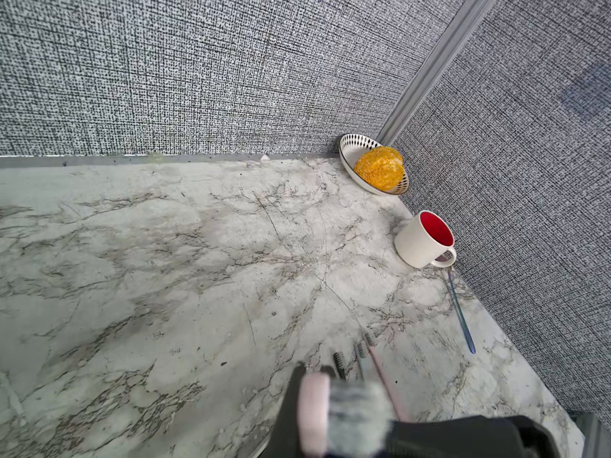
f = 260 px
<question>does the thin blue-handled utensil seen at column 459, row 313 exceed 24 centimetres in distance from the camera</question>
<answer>Yes.</answer>
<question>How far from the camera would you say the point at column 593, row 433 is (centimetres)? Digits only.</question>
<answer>45.6</answer>
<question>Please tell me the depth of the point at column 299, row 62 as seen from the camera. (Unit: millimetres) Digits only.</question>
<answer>462</answer>
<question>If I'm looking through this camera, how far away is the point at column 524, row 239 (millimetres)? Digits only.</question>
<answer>535</answer>
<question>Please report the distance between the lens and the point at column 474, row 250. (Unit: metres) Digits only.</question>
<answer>0.610</answer>
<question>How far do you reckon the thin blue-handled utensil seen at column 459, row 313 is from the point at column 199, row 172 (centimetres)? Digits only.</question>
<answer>53.9</answer>
